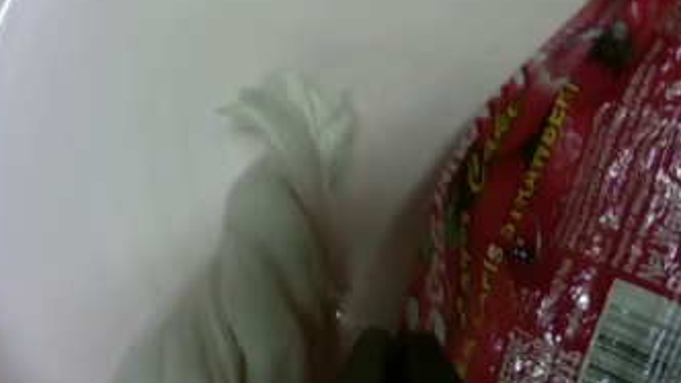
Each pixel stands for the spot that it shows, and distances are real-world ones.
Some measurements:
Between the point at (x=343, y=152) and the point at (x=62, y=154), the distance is 56 mm.
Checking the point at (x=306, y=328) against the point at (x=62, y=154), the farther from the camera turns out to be the point at (x=62, y=154).
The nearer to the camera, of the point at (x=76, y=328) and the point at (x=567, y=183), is the point at (x=567, y=183).
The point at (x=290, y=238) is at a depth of 123 mm.
